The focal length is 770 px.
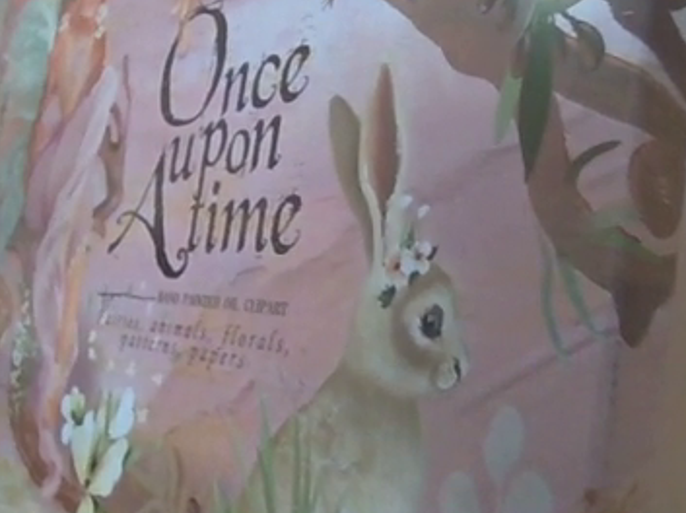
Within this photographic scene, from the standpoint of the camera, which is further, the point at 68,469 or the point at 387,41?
the point at 68,469

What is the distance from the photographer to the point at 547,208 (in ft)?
0.309

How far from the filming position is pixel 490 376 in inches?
3.78

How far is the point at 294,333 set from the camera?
129 millimetres

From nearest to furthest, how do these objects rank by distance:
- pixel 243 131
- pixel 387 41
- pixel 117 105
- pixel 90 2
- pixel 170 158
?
pixel 387 41 → pixel 243 131 → pixel 170 158 → pixel 117 105 → pixel 90 2

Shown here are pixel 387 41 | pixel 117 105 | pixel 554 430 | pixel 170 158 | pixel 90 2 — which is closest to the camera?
pixel 554 430

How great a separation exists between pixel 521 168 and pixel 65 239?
0.141 metres

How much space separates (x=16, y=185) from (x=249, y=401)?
0.138 meters

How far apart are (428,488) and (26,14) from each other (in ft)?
0.722

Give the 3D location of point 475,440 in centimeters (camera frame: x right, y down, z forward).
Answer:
(1.7, 2.4, 9.6)

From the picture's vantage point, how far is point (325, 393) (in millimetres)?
120

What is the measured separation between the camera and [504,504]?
0.091 m

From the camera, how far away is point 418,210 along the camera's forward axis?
4.41 inches

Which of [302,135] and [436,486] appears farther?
[302,135]

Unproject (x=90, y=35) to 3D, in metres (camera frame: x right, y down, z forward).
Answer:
(-0.067, -0.059, 0.217)

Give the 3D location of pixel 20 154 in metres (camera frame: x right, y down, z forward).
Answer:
(-0.094, -0.030, 0.239)

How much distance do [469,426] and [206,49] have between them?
0.353 feet

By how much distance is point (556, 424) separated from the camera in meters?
0.087

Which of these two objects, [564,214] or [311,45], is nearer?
[564,214]

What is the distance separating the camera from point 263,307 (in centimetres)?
13.7

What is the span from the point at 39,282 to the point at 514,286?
6.00 inches

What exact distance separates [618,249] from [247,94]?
0.090m

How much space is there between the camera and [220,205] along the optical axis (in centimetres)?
15.4
